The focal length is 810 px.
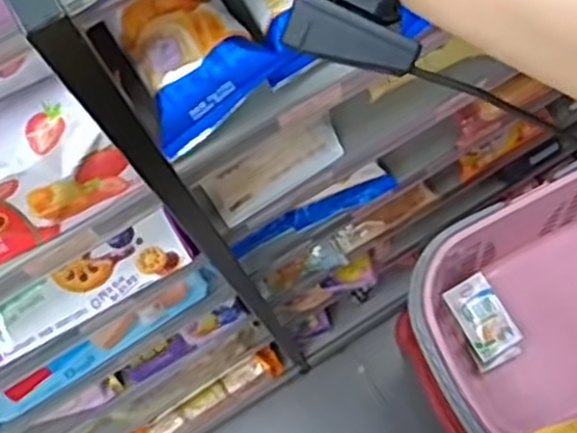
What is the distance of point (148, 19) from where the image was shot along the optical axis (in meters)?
0.589

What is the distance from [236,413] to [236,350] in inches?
19.06

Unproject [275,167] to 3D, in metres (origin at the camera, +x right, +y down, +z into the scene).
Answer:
(-0.012, -0.047, 0.791)

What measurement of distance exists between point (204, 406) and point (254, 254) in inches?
22.59

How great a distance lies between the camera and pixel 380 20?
1.345 feet

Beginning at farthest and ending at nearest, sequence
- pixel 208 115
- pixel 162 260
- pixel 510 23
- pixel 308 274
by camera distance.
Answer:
1. pixel 308 274
2. pixel 162 260
3. pixel 208 115
4. pixel 510 23

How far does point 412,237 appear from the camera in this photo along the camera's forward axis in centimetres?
138.9

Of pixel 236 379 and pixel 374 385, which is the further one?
pixel 374 385

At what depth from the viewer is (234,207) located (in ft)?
2.575

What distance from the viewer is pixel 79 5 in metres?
0.467

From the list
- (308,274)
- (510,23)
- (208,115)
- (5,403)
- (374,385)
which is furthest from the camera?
(374,385)

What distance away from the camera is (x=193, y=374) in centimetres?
126.6

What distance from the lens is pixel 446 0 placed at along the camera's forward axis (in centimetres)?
38.4

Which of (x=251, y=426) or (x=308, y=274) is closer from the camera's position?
(x=308, y=274)

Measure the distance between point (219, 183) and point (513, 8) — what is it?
40.3 cm

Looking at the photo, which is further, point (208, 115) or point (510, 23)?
point (208, 115)

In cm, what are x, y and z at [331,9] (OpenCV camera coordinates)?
(2.2, -10.5, 41.2)

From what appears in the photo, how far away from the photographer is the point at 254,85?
0.598 meters

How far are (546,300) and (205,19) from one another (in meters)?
0.767

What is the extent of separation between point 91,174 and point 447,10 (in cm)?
28.6

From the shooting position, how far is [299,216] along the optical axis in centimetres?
95.4

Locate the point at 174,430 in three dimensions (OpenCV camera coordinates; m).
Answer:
(-0.194, 0.369, 1.436)

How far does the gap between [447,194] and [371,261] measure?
223mm
